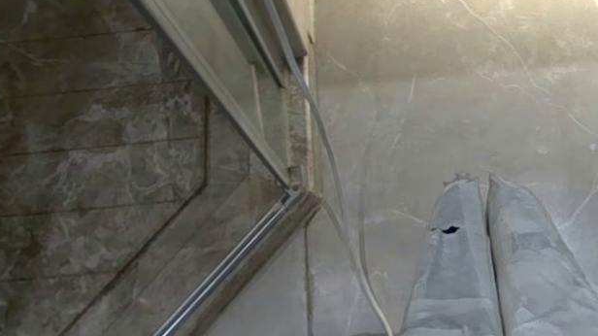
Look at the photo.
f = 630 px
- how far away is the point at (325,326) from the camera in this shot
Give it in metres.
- About 0.726 metres.
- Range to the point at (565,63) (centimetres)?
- Maybe 78.0 centimetres.
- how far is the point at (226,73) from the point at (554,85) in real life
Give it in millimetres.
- The distance is about 435 millimetres.
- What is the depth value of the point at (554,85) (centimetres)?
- Approximately 77.3 centimetres.
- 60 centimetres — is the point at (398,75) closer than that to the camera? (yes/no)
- No.
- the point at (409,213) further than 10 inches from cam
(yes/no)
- Yes.
